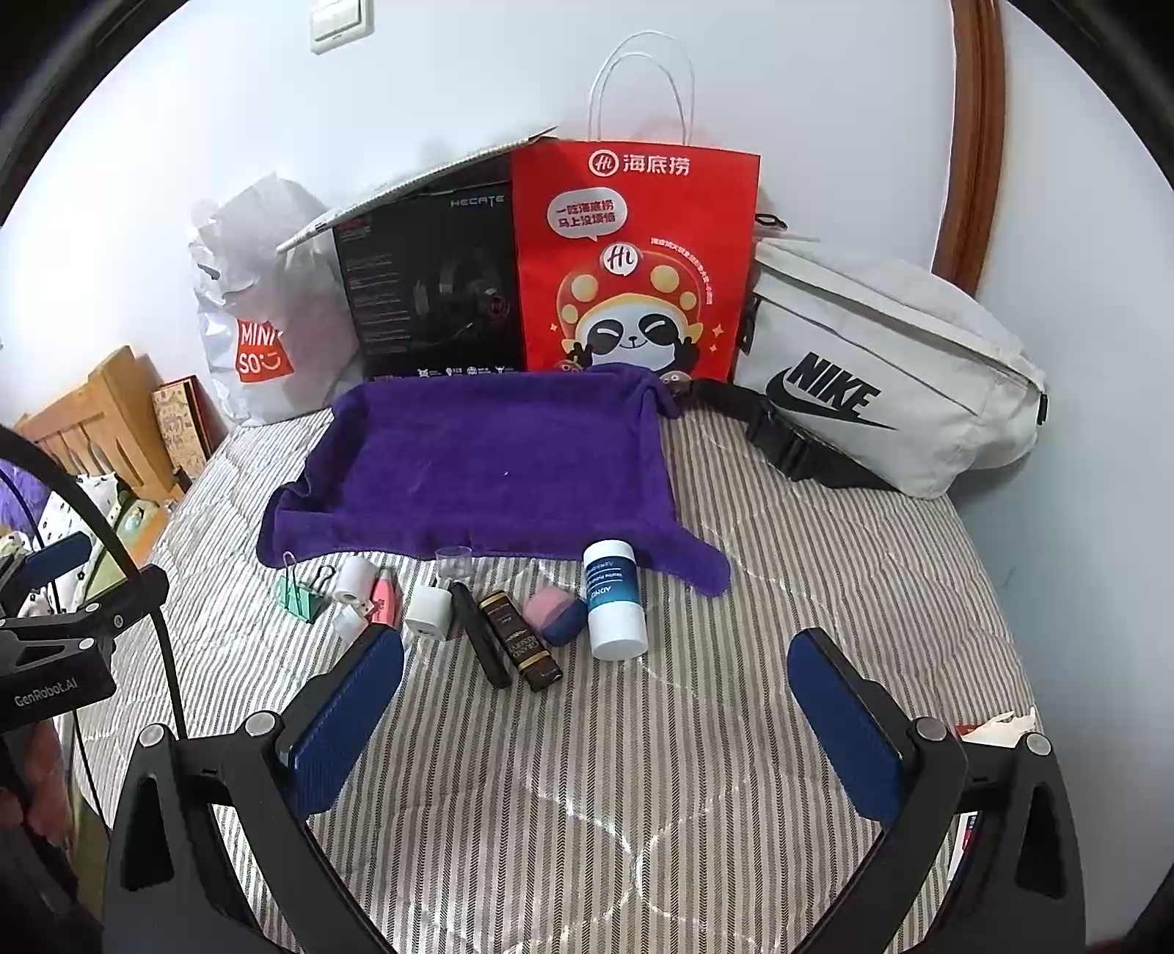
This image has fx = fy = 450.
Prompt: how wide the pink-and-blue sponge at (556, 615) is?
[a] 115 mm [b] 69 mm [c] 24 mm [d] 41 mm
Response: d

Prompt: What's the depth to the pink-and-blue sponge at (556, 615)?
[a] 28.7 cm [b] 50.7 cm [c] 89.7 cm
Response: a

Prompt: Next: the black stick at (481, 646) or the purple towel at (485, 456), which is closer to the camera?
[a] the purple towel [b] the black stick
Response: b

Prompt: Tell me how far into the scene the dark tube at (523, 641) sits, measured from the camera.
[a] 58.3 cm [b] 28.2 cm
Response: b

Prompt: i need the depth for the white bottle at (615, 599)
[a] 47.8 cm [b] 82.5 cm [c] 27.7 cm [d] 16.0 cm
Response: c

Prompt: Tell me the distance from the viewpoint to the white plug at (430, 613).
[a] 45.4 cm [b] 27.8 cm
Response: b

